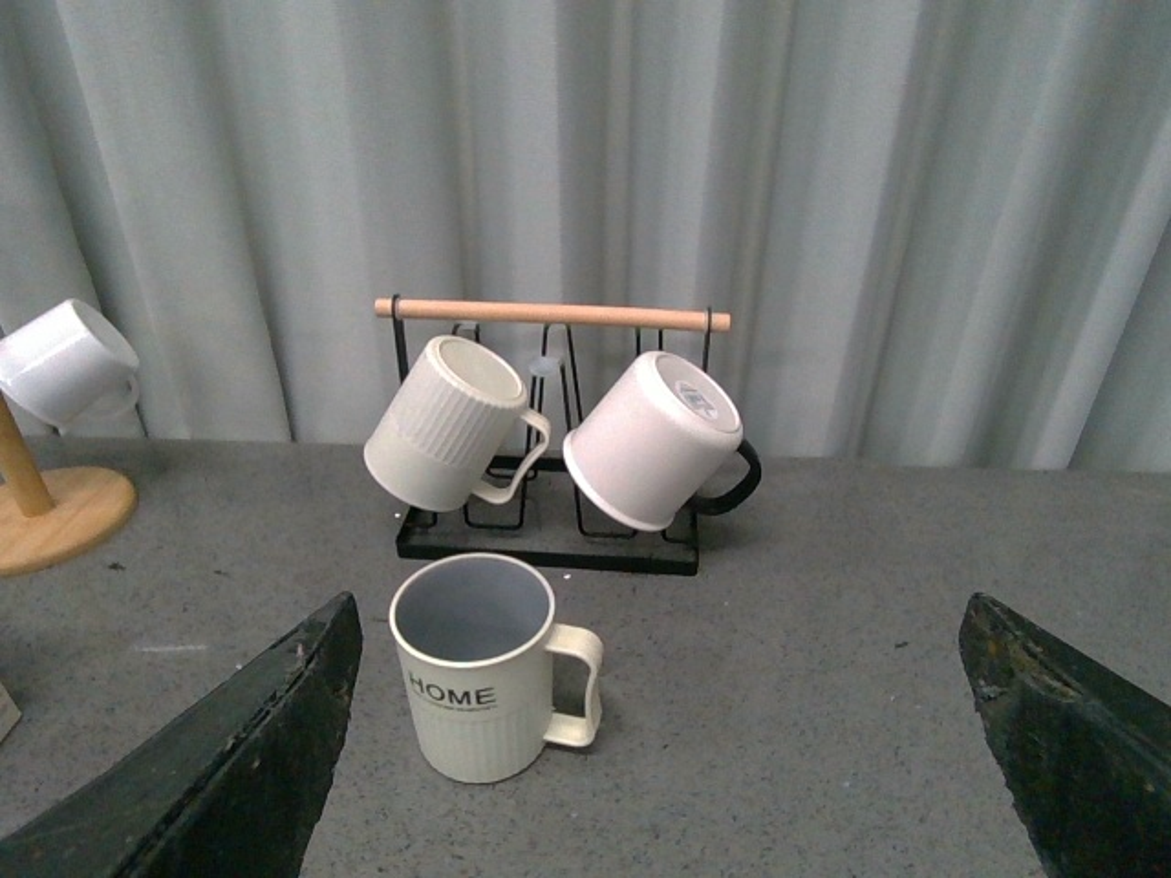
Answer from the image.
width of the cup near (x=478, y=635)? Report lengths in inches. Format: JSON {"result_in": 3.9}
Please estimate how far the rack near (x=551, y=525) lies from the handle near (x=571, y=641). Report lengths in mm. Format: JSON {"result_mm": 224}
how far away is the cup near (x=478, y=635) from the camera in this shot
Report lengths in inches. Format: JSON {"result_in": 17.2}
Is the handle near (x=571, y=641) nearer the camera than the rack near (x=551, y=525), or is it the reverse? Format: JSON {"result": "handle"}
